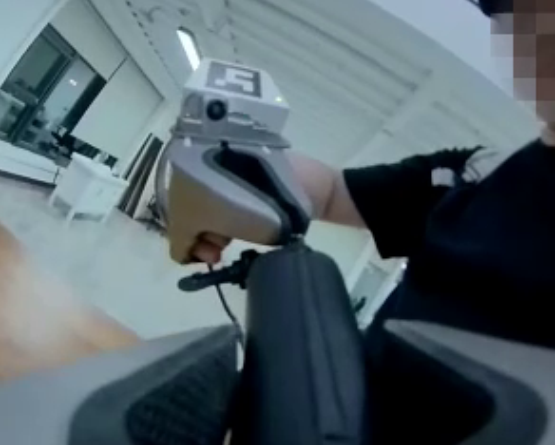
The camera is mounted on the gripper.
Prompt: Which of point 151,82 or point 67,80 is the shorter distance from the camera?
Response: The closer one is point 67,80.

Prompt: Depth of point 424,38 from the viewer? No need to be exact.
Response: Close to 4 feet.

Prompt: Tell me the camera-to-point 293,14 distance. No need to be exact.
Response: Roughly 6 feet from the viewpoint.

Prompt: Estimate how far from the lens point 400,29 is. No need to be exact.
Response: Somewhere near 4 feet.

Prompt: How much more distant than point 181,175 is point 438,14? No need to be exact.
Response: My estimate is 3 feet.

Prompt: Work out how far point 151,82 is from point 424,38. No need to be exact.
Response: It comes to 17 feet.

